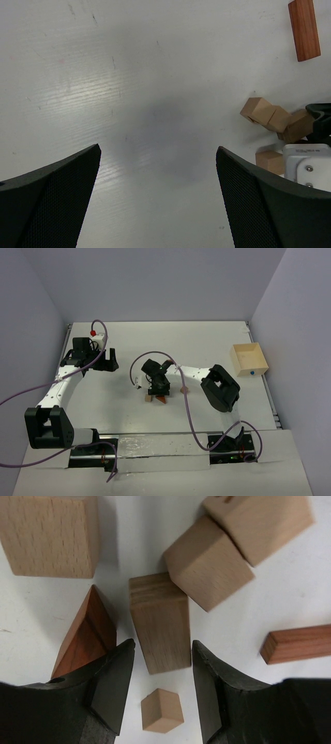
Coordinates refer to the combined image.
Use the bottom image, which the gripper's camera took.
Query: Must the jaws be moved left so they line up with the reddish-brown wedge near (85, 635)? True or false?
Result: true
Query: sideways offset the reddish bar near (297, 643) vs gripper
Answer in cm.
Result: That's 11.2 cm to the right.
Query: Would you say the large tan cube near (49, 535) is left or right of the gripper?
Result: Left.
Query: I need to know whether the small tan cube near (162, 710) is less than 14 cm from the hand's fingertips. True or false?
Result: true
